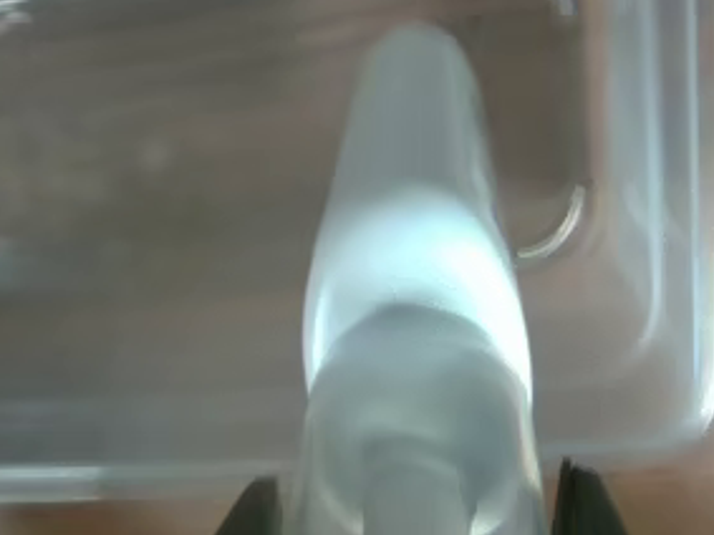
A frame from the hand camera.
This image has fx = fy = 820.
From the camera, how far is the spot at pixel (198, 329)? About 308 millimeters
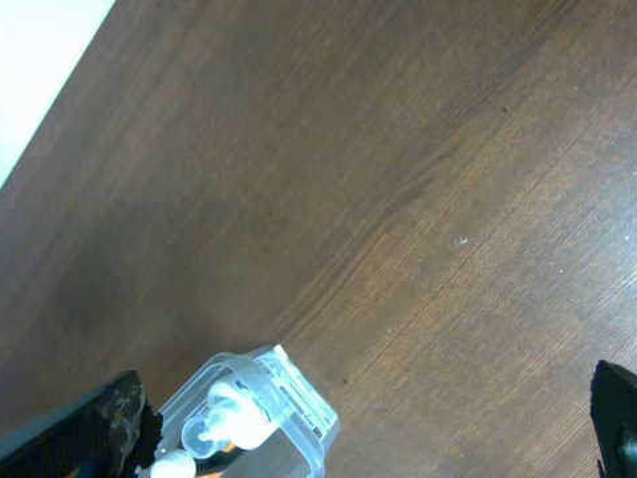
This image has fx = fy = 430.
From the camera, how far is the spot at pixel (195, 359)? About 480 millimeters
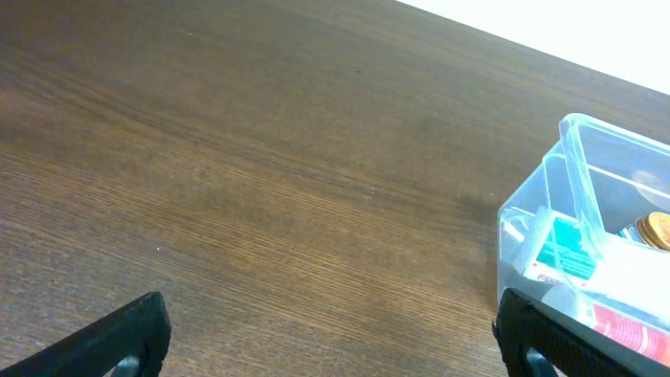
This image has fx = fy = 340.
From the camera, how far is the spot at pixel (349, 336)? About 206 millimeters
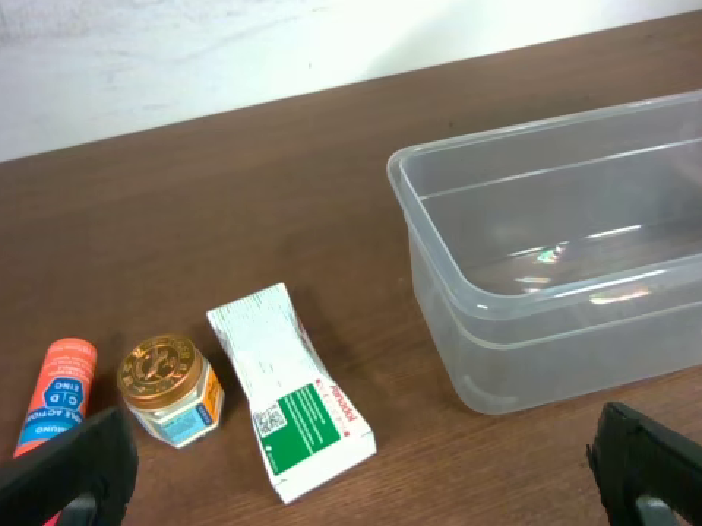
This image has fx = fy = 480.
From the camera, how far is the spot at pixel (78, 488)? About 79 millimeters
